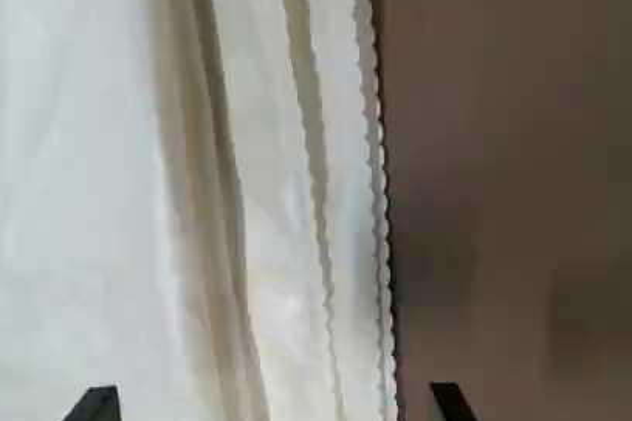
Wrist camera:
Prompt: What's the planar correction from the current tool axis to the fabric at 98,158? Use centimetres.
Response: Left: 7.2 cm, up: 5.6 cm.

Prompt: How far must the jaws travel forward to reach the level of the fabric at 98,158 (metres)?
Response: About 0.075 m.

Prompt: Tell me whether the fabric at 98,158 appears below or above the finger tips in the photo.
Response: Above.

